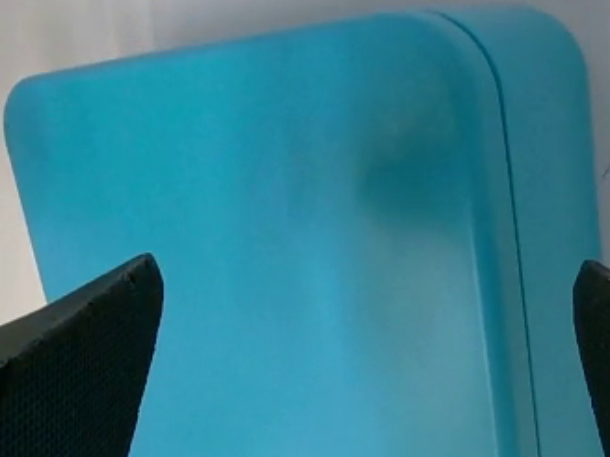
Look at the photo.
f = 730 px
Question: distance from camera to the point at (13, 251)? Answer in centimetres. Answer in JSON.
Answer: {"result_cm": 43.2}

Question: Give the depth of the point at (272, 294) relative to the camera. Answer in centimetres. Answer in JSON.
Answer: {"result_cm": 19.9}

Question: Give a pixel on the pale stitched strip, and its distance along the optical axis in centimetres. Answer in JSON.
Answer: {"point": null, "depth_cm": null}

